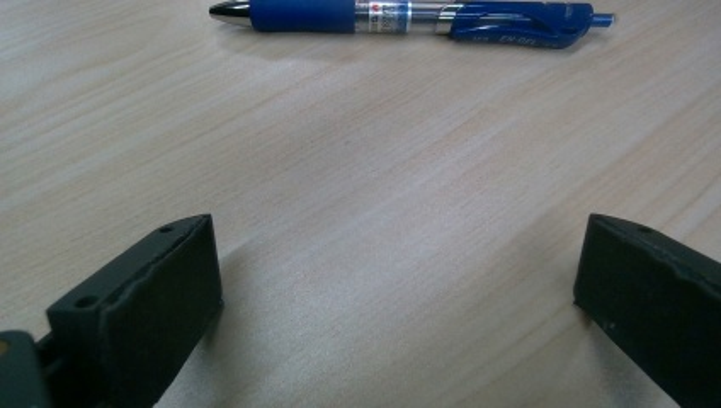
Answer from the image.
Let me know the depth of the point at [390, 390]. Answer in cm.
8.9 cm
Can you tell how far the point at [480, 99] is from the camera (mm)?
130 mm
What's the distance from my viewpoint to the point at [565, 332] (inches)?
3.8 in
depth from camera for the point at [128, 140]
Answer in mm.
121 mm
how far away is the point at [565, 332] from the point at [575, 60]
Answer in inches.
4.0 in
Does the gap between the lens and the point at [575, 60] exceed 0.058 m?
Yes
